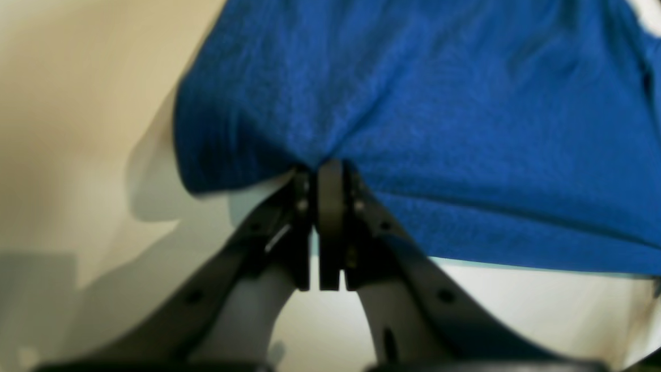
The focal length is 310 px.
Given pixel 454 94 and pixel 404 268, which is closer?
pixel 404 268

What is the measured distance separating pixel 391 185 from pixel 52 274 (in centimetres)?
17.9

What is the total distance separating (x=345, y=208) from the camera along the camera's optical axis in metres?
0.101

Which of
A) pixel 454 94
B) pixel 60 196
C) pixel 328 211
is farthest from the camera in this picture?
pixel 454 94

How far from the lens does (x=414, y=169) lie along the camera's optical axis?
18.7 centimetres

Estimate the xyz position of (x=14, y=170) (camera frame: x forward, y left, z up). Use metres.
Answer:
(0.136, 0.145, 0.007)

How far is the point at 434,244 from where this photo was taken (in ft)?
0.658

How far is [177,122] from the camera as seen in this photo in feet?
0.531

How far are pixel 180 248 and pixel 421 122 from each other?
16.0 centimetres

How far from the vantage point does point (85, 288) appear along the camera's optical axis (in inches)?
5.80

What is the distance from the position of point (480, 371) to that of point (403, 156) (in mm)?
154

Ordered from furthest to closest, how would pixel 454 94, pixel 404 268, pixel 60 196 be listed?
pixel 454 94 > pixel 60 196 > pixel 404 268

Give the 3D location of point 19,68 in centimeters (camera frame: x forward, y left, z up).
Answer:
(13.7, 14.3, 5.4)

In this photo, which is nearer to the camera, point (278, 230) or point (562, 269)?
point (278, 230)

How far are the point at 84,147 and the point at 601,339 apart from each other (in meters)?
0.426

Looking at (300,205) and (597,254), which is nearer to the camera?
(300,205)

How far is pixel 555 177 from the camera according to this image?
0.237 m

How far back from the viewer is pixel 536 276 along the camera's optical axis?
255 mm

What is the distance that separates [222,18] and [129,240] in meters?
0.127

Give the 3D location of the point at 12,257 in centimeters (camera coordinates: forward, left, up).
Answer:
(13.7, 14.8, -3.3)

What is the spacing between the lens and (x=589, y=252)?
263 millimetres

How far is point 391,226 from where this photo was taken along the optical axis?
0.281 ft

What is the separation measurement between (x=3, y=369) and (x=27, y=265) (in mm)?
51
